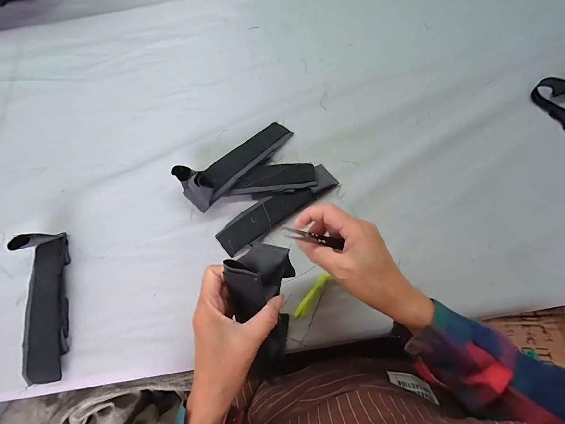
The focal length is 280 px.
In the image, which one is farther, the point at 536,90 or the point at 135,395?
the point at 135,395

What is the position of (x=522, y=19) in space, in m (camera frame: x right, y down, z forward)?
(0.398, -0.319, 0.472)

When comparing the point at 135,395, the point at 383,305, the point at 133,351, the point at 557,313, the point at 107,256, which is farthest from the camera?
the point at 135,395

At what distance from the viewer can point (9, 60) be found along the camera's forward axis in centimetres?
56.8

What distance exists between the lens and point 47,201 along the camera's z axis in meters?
0.447

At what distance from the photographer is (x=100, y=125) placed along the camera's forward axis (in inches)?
21.10

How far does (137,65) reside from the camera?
22.59 inches

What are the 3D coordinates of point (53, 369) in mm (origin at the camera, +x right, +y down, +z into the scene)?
(-290, 199, 354)

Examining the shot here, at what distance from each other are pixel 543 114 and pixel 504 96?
0.209 ft

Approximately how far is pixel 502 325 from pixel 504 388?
0.494 metres

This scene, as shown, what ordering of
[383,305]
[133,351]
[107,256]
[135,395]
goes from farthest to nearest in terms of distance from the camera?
1. [135,395]
2. [107,256]
3. [133,351]
4. [383,305]

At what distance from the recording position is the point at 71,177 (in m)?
0.480

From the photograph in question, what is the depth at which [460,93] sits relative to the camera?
20.61 inches

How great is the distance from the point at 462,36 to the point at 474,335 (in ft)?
1.699

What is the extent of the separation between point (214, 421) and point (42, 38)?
83.8cm

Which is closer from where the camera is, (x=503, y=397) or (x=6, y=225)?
(x=503, y=397)

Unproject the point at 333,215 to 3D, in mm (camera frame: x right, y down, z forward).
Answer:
(51, 4, 283)

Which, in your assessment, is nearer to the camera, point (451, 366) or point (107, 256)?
point (451, 366)

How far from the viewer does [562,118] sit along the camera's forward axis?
46.2 cm

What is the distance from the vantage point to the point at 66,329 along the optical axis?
1.225ft

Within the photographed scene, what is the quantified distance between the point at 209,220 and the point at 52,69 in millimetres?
484

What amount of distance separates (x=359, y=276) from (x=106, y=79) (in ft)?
1.987

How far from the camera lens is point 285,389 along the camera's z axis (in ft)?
1.203
